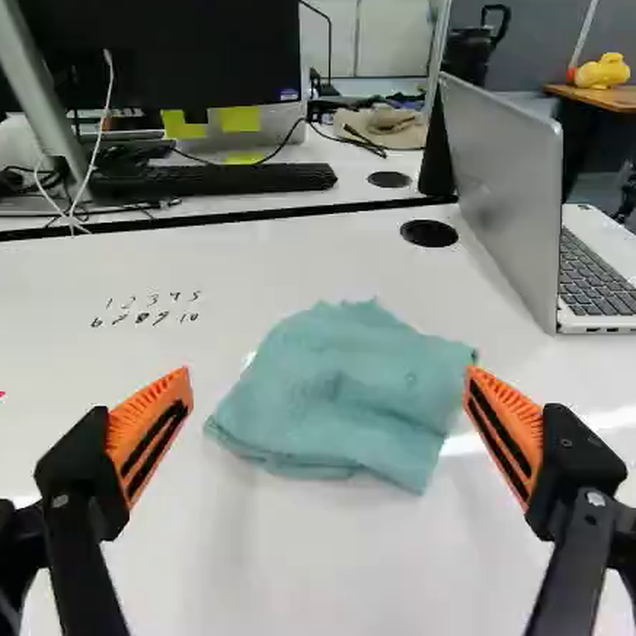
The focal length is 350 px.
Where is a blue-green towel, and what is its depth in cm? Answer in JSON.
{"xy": [347, 393], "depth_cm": 26.9}
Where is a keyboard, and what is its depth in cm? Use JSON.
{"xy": [216, 179], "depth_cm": 62.8}
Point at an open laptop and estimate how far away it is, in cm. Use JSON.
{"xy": [609, 285], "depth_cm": 41.3}
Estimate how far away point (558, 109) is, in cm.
238.4
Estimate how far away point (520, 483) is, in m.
0.128
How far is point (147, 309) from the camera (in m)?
0.400
